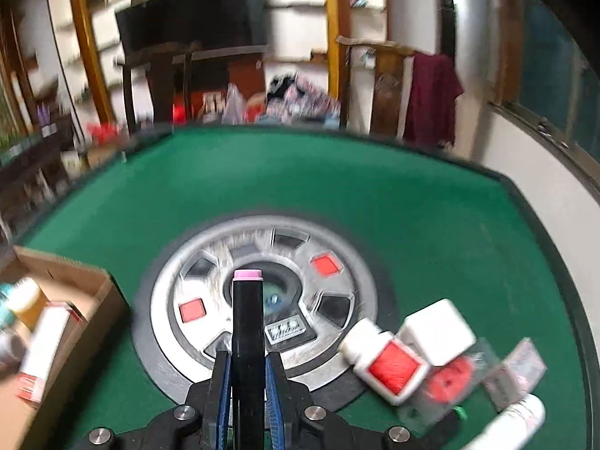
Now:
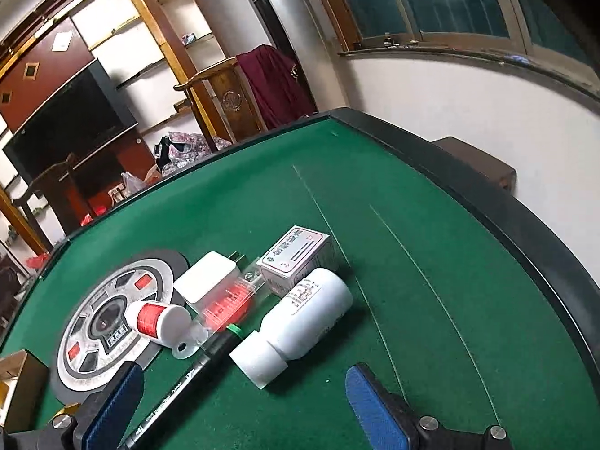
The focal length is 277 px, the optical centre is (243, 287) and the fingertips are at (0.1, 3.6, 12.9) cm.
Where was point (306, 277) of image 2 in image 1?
[525, 400]
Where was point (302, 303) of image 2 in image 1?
[528, 430]
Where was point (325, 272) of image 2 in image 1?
[539, 405]
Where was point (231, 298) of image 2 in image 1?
[458, 373]
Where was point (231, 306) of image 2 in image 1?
[458, 383]
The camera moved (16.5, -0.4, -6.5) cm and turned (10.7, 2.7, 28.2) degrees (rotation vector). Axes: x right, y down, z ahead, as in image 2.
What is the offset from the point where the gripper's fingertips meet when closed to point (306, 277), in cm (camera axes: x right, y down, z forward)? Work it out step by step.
In image 1: (525, 400)
Lens distortion: too large to triangulate
Depth by eye ≈ 16.8 cm
Right of the camera = (x - centre x) × depth / focal length = (306 - 243) × 16.8 / 277 = 3.8 cm
Down from the camera = (y - centre y) × depth / focal length = (277 - 287) × 16.8 / 277 = -0.6 cm
Offset = (right, down, depth) - fingertips = (3.8, -0.6, 16.8) - (0.1, 3.6, 12.9) = (3.7, -4.2, 3.9) cm
Between the fingers? no
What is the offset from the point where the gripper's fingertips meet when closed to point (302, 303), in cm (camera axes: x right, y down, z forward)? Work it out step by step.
In image 1: (528, 430)
Lens distortion: too large to triangulate
Depth by eye ≈ 15.4 cm
Right of the camera = (x - centre x) × depth / focal length = (302 - 243) × 15.4 / 277 = 3.3 cm
Down from the camera = (y - centre y) × depth / focal length = (303 - 287) × 15.4 / 277 = 0.9 cm
Offset = (right, down, depth) - fingertips = (3.3, 0.9, 15.4) - (0.1, 3.6, 12.9) = (3.2, -2.7, 2.5) cm
Between the fingers? no
